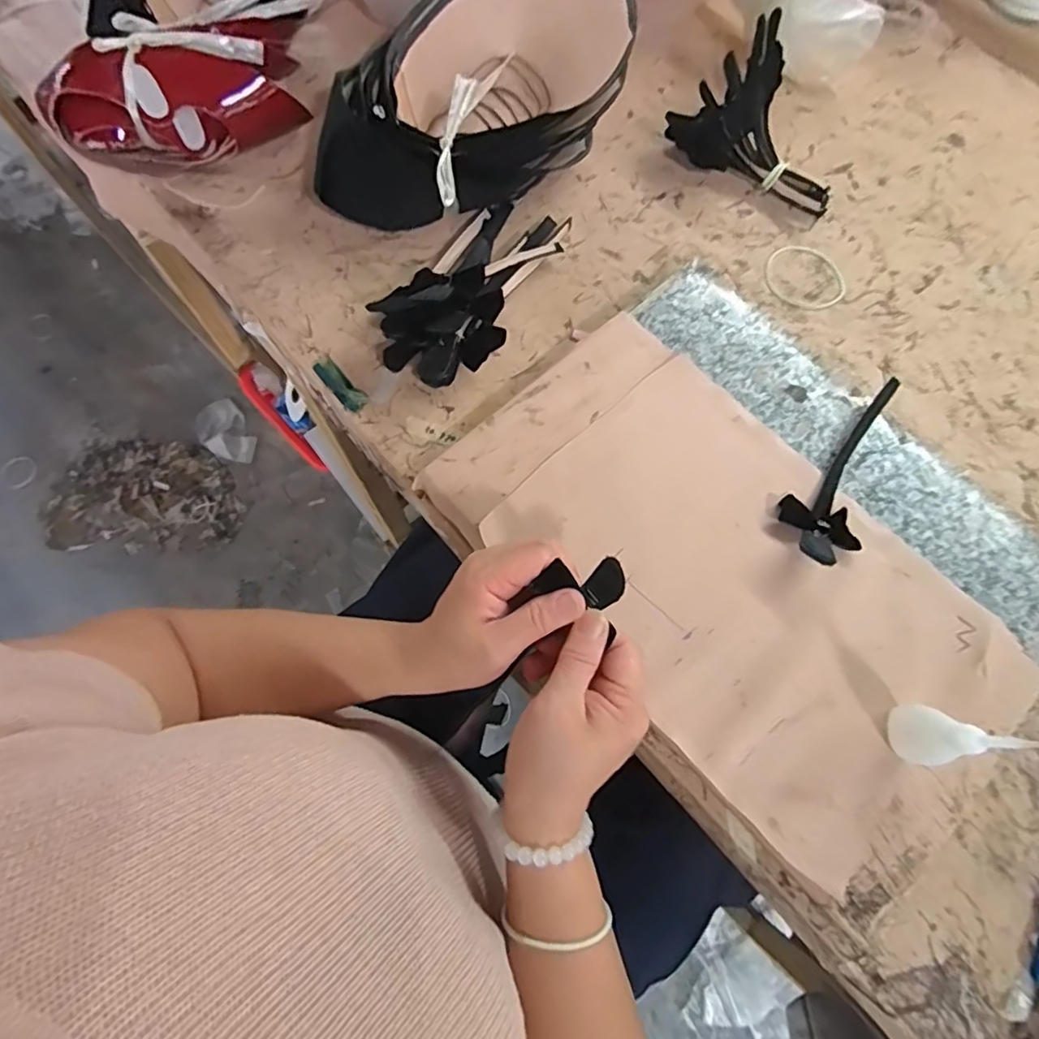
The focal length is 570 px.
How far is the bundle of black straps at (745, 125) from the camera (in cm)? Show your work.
Opposite edges: (761, 14), (817, 218)
Real span ≈ 18.8 cm
Apparent span = √((817 − 761)² + (218 − 14)²) = 212 px
Depth = focal length × real span / apparent span = 570 × 18.8 / 212 = 50.5 cm
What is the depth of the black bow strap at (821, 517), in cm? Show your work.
Opposite edges: (899, 383), (776, 518)
Real span ≈ 13.2 cm
Apparent span = √((899 − 776)² + (518 − 383)²) = 183 px
Depth = focal length × real span / apparent span = 570 × 13.2 / 183 = 41.1 cm
